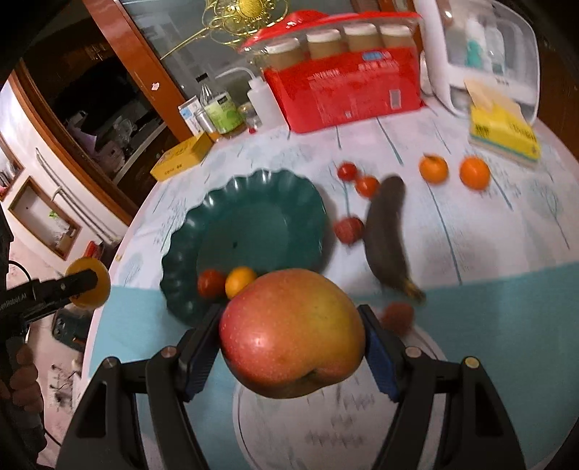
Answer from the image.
Prompt: Estimate the depth separation of pixel column 204, row 278 relative to pixel column 401, row 370.
[A] 0.09 m
[B] 0.17 m
[C] 0.05 m
[D] 0.30 m
Response: [B] 0.17 m

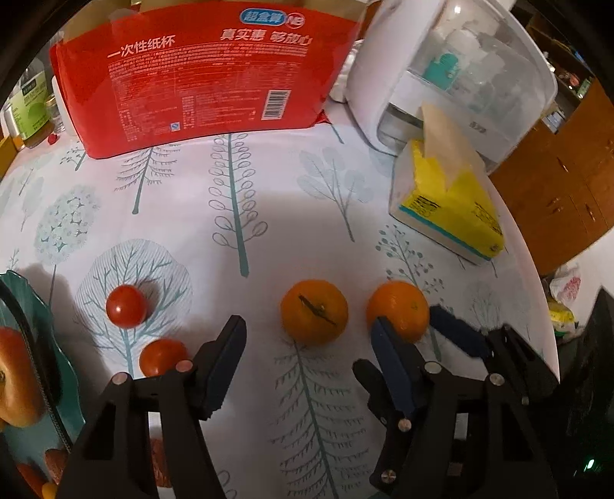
Prompt: Estimate the depth separation of pixel column 126, row 126 relative to pixel column 172, row 387.
[A] 0.08 m
[B] 0.11 m
Response: [A] 0.08 m

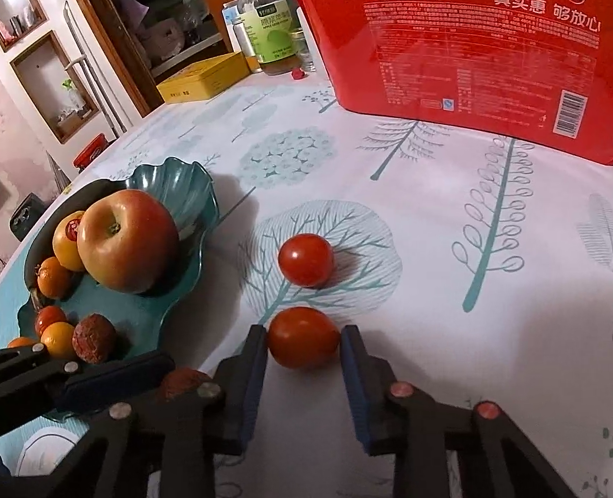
Prompt: Estimate the depth separation of pixel column 118, row 35 relative to pixel column 169, row 452.
[A] 3.39 m
[B] 0.33 m
[C] 0.71 m
[D] 1.56 m
Response: [C] 0.71 m

